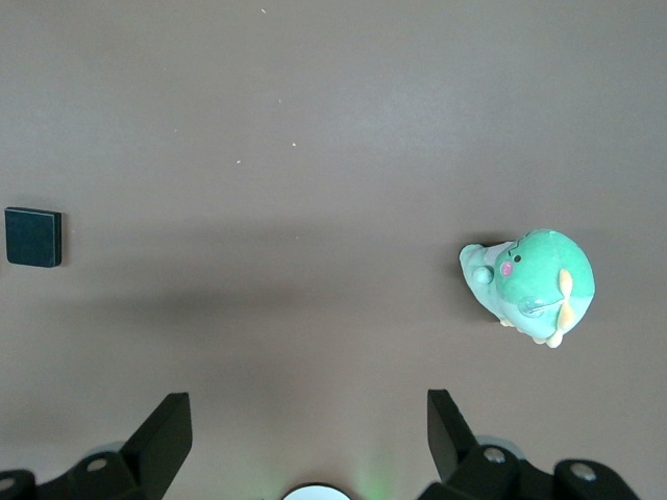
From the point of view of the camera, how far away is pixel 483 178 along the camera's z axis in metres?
0.573

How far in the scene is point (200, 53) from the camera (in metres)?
0.546

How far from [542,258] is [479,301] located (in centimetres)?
14.7

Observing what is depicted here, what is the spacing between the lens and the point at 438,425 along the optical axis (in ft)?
0.456

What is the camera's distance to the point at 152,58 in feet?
1.801

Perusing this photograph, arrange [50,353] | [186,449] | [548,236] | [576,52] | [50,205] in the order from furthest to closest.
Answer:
1. [50,353]
2. [50,205]
3. [576,52]
4. [548,236]
5. [186,449]

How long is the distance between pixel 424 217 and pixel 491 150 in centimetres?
13.0

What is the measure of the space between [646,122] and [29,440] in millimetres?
1081

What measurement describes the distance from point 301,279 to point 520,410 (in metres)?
0.413

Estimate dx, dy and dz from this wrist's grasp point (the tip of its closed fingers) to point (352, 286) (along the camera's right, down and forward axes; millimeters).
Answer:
(36, -6, 447)

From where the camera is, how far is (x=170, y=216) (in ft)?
1.948

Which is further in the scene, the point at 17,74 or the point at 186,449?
the point at 17,74

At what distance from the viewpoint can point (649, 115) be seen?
0.549 metres

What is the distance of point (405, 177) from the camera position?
57.5 centimetres

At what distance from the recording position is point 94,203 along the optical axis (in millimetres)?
592

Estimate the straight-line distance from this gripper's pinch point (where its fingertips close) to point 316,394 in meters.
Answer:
0.515

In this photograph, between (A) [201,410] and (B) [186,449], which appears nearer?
(B) [186,449]

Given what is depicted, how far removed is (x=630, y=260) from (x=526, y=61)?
32.8 cm

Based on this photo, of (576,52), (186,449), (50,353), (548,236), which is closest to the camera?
(186,449)

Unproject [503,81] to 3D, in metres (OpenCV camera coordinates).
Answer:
(0.228, -0.232, 0.545)

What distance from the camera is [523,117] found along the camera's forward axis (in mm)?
554

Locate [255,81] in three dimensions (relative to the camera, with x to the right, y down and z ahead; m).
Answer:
(-0.110, -0.234, 0.552)

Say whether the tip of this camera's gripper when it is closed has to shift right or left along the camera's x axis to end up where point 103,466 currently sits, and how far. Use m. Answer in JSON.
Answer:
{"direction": "left", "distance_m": 0.049}

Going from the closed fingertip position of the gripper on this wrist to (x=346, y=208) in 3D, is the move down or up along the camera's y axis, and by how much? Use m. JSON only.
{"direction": "up", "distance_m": 0.122}

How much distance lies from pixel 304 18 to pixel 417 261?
0.371 metres

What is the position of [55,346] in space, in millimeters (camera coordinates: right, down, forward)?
(-451, 152, 642)

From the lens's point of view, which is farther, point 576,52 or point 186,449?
point 576,52
